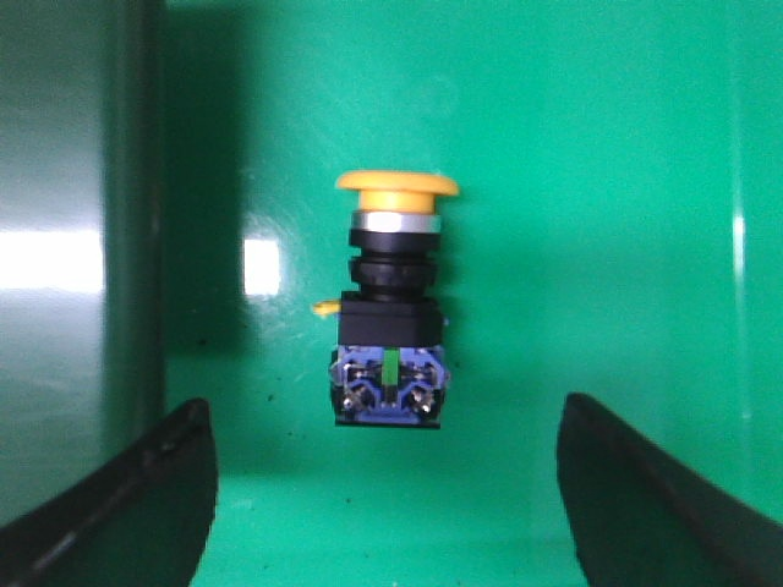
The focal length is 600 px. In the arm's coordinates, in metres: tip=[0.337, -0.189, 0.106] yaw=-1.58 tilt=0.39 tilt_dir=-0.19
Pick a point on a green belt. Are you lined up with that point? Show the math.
Green belt: pixel (587, 184)
Where the gripper would land: (384, 388)
Gap right in the image ≈ 0.079 m
Gap up in the image ≈ 0.069 m
Image right, in the arm's axes = (cos(yaw), sin(yaw)) = (cos(-1.58), sin(-1.58)) = (-0.009, -1.000)
Image up, in the arm's axes = (-sin(yaw), cos(yaw)) = (1.000, -0.009)
Move = gap right · image right + gap up · image up = 0.079 · (-0.009, -1.000) + 0.069 · (1.000, -0.009) = (0.068, -0.080) m
Target = tip + move = (0.337, -0.189) + (0.068, -0.080) = (0.405, -0.269) m
Distance to move = √(0.068² + (-0.080)²) = 0.105 m
Lined up (within 0.02 m)? 0.105 ≥ 0.02, so no
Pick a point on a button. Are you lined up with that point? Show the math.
Button: pixel (389, 321)
Where the gripper would land: (384, 388)
Gap right in the image ≈ 0.002 m
Gap up in the image ≈ 0.021 m
Image right, in the arm's axes = (cos(yaw), sin(yaw)) = (cos(-1.58), sin(-1.58)) = (-0.009, -1.000)
Image up, in the arm's axes = (-sin(yaw), cos(yaw)) = (1.000, -0.009)
Move = gap right · image right + gap up · image up = 0.002 · (-0.009, -1.000) + 0.021 · (1.000, -0.009) = (0.021, -0.002) m
Target = tip + move = (0.337, -0.189) + (0.021, -0.002) = (0.358, -0.191) m
Distance to move = √(0.021² + (-0.002)²) = 0.021 m
Lined up (within 0.02 m)? 0.021 ≥ 0.02, so no
